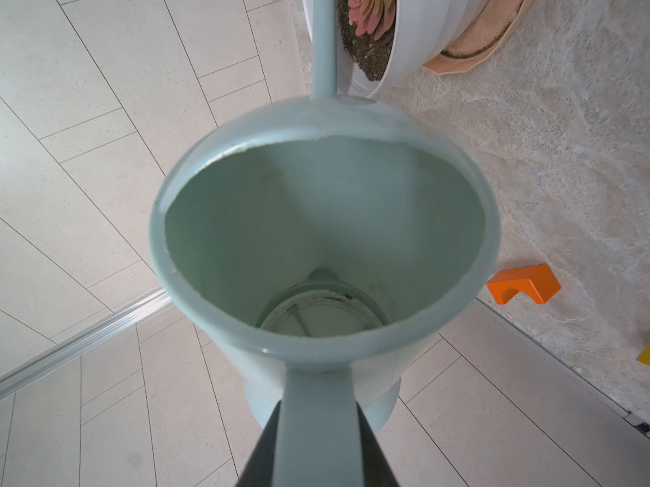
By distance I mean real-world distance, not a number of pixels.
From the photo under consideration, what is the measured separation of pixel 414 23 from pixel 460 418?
0.425 metres

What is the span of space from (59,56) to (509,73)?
0.566 m

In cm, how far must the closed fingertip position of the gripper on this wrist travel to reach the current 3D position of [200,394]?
46.5

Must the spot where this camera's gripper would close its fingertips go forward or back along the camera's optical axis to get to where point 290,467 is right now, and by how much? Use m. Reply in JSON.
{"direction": "back", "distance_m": 0.048}

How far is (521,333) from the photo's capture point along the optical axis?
39.9 centimetres

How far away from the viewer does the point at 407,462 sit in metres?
0.346

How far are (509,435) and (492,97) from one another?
380 millimetres

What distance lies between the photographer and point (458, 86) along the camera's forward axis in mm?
292

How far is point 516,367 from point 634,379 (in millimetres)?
141

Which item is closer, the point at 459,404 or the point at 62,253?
the point at 459,404

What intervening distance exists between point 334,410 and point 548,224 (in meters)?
0.316

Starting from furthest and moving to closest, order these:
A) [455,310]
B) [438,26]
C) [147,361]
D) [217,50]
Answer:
[147,361] → [217,50] → [438,26] → [455,310]

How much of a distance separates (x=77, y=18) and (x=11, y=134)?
185mm

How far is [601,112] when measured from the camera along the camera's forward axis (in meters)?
0.209

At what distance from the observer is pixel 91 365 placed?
538mm

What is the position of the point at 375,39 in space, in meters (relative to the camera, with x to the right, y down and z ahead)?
(0.042, -0.160, 0.237)

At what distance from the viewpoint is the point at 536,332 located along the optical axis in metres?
0.343

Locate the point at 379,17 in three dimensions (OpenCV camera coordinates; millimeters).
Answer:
(42, -164, 219)

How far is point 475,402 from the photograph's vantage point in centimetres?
37.7

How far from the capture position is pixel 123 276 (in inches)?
22.03

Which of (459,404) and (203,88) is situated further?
(203,88)

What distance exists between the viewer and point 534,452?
330mm

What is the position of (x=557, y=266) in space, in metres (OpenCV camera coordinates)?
(0.240, 0.022, 0.284)

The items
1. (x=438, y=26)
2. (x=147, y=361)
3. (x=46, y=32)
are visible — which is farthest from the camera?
(x=147, y=361)

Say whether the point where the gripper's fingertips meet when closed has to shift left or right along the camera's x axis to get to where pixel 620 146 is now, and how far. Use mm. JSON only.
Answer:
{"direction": "right", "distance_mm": 219}

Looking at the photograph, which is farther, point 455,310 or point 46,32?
point 46,32

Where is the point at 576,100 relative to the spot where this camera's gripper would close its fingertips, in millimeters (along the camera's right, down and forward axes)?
(196, -158, 126)
